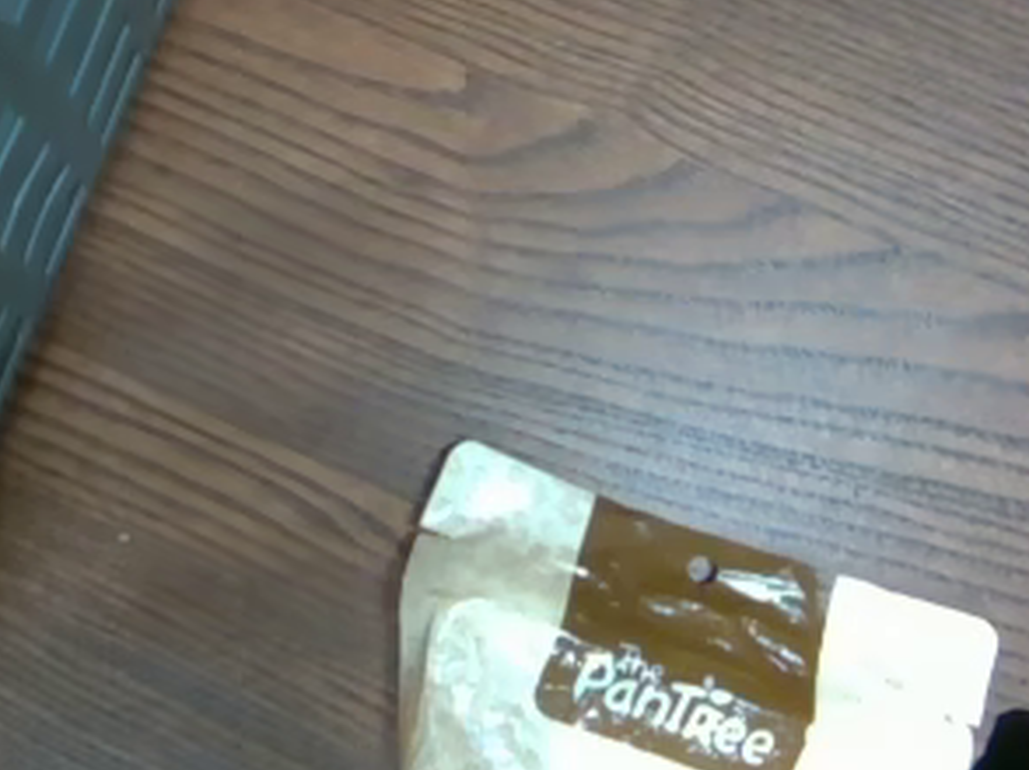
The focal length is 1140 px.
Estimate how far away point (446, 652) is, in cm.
30.1
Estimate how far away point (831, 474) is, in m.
0.320
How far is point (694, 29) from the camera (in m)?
0.332
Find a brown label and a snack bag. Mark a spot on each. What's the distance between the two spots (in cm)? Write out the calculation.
Brown label: at (684, 663), depth ≈ 30.2 cm
Snack bag: at (684, 750), depth ≈ 30.0 cm
Gap across the image ≈ 2.3 cm
Depth gap = 30.2 - 30.0 = 0.2 cm
Straight-line distance = √(gap across the image² + depth gap²) = √(2.3² + 0.2²) = 2.3 cm
